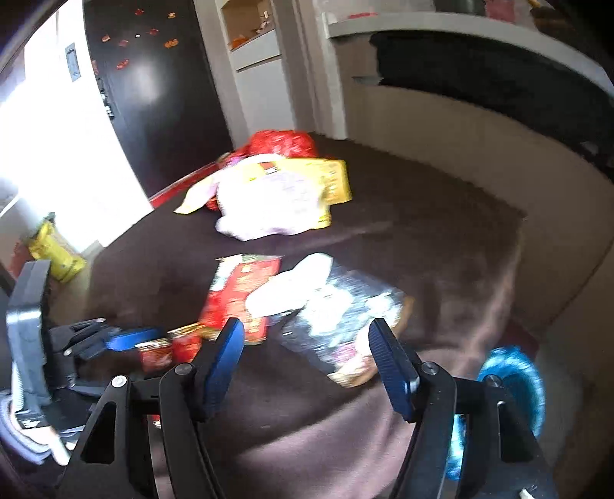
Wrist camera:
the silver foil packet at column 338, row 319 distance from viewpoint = 7.6 inches
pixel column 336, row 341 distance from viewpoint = 7.1 inches
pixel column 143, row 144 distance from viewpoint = 56.2 inches
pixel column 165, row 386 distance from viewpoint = 2.4 inches
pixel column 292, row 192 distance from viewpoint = 9.6 inches
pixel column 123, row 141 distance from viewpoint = 51.1 inches
